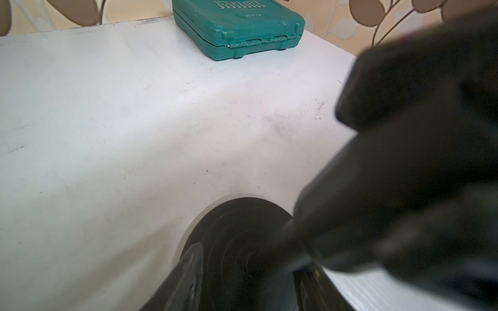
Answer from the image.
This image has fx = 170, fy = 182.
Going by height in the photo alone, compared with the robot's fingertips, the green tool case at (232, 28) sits higher.
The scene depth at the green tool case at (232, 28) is 11.8 inches.
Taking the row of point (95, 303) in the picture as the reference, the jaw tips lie above it.
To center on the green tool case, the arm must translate left.
